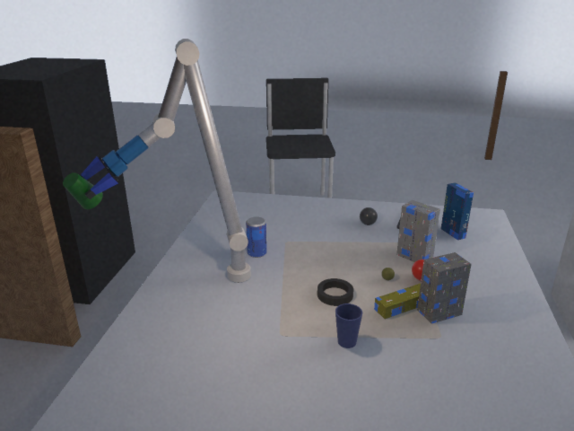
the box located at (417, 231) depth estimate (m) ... 1.61
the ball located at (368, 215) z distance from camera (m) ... 1.85
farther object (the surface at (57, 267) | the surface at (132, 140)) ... surface at (57, 267)
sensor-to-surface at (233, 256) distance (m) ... 1.53
